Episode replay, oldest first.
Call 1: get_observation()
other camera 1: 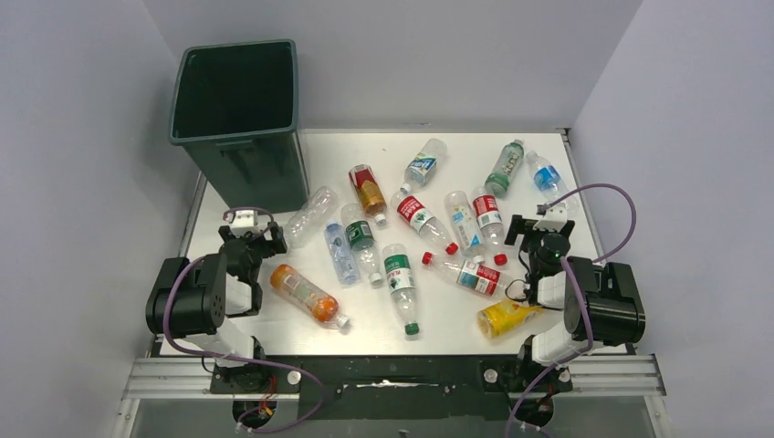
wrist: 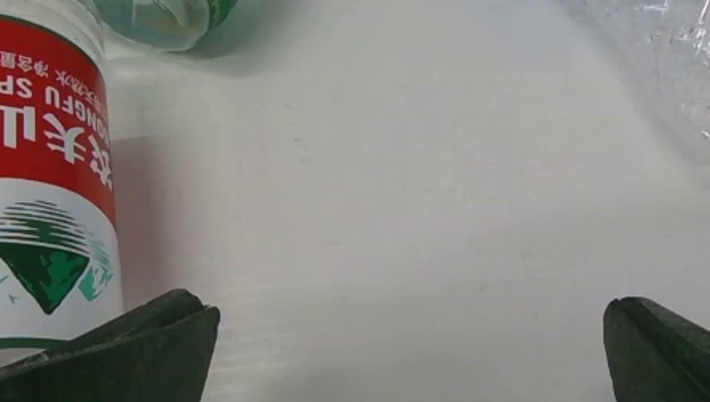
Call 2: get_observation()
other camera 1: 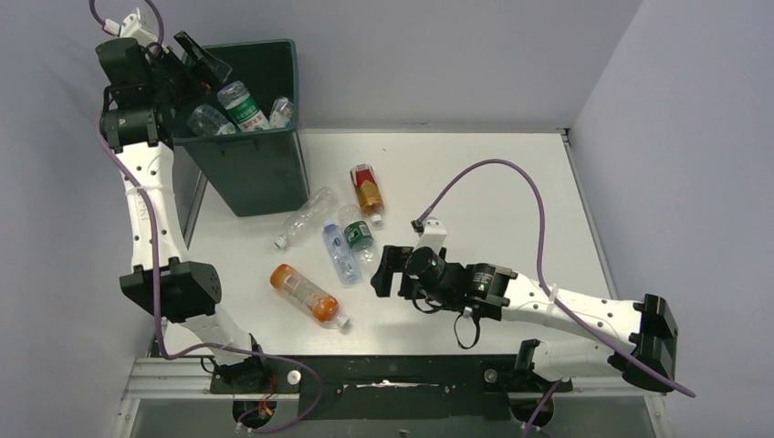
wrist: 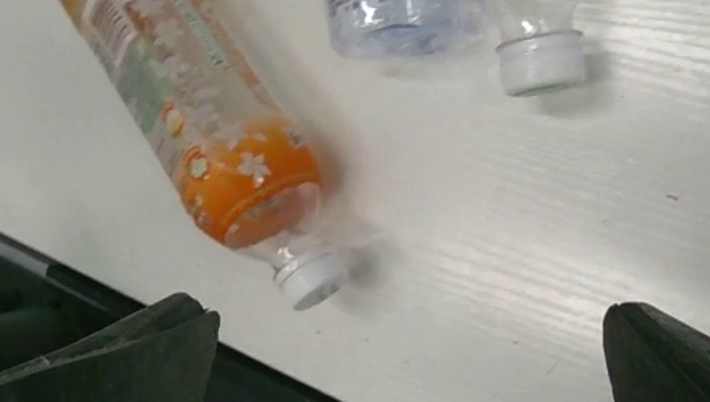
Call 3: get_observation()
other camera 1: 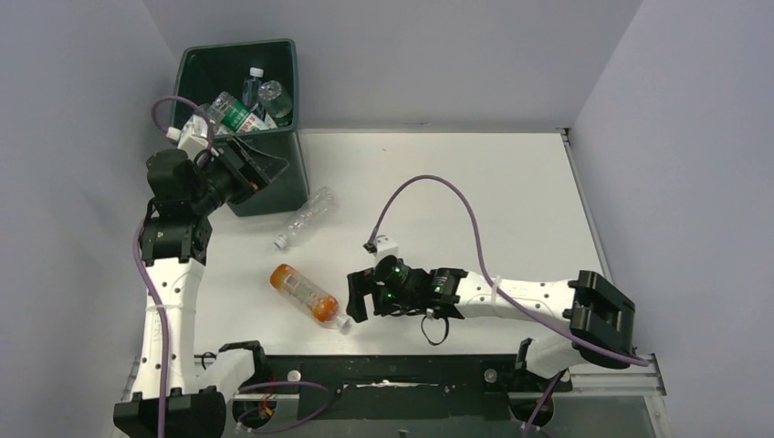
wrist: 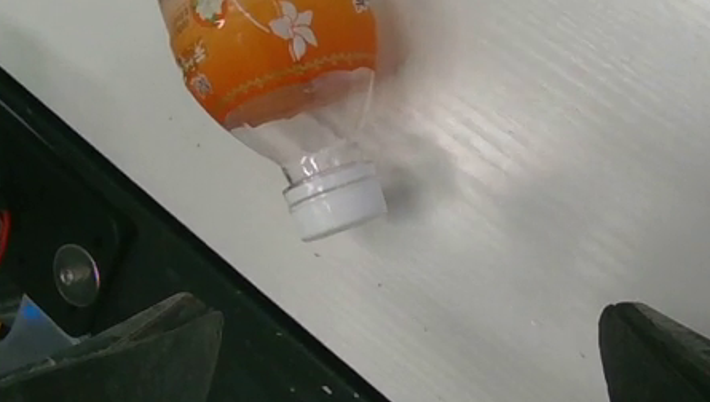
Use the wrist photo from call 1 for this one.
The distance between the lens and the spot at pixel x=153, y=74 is twenty-five centimetres.
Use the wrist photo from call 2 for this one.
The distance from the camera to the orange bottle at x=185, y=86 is thirty-two centimetres.
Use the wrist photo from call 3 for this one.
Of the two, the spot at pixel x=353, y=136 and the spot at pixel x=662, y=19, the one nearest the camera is the spot at pixel x=662, y=19.
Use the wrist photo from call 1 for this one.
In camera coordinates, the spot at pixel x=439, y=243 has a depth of twenty-two centimetres.
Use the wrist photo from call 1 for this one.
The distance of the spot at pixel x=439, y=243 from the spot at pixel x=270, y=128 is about seven centimetres.
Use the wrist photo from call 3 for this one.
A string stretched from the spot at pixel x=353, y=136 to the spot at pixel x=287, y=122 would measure three centimetres.
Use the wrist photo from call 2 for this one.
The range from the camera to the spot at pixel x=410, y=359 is thirty-three centimetres.
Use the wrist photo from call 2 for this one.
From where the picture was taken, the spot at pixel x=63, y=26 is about forty-six centimetres away.
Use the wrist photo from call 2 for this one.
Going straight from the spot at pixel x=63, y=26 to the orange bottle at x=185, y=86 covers eighteen centimetres.
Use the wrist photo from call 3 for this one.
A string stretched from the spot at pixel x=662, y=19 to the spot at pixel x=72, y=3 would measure twenty-five centimetres.
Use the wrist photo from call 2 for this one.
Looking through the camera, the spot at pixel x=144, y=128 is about thirty-four centimetres away.
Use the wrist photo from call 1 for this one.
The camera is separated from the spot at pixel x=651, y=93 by twenty-four centimetres.
